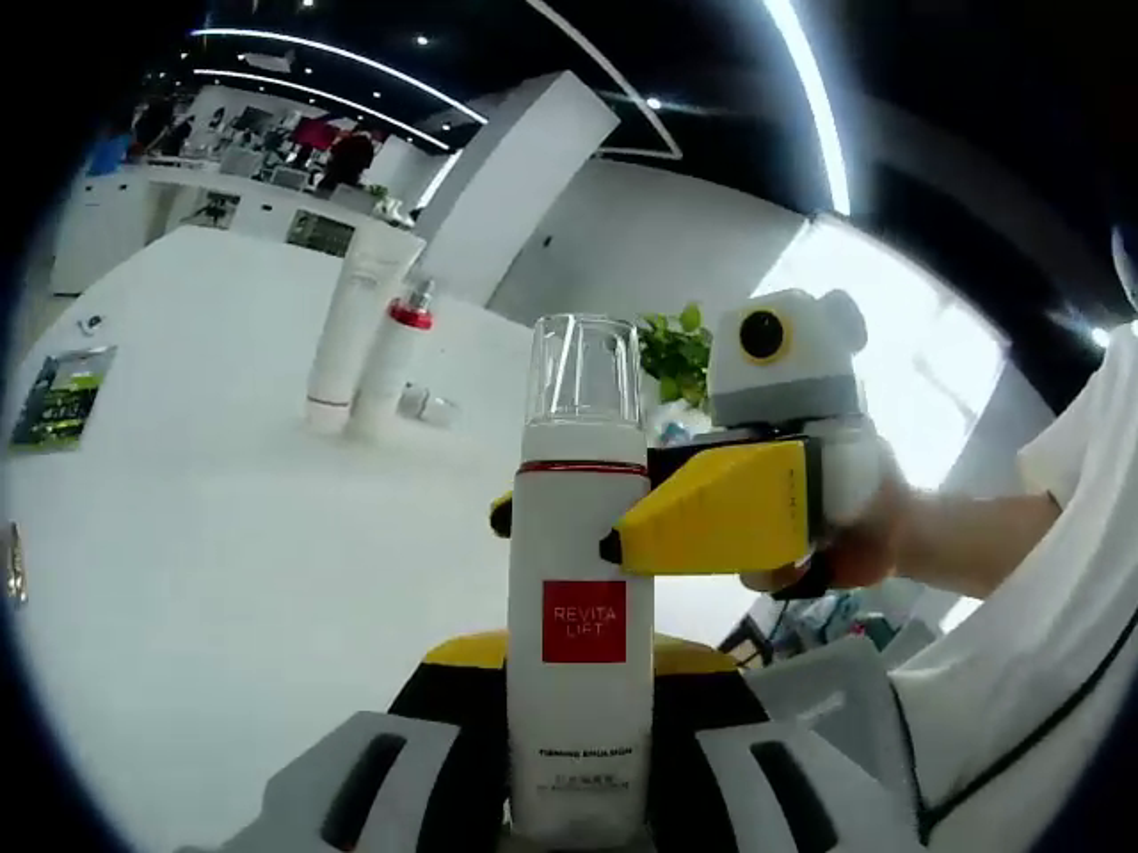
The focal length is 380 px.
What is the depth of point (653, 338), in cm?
102.1
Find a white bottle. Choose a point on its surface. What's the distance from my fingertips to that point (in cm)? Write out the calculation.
Where the fingertips would meet: at (575, 607), depth: about 12.4 cm
White bottle: at (578, 670), depth: about 6.4 cm
Ahead = object depth - fingertip depth = 6.4 - 12.4 = -6.0 cm
Right of the fingertips: about 0.2 cm
Down from the fingertips: about -1.1 cm
Distance = sqrt(ahead^2 + right^2 + down^2) = sqrt((-6.0)^2 + 0.2^2 + (-1.1)^2) = 6.1 cm
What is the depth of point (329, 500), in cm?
23.6
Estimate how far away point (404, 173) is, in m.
3.766
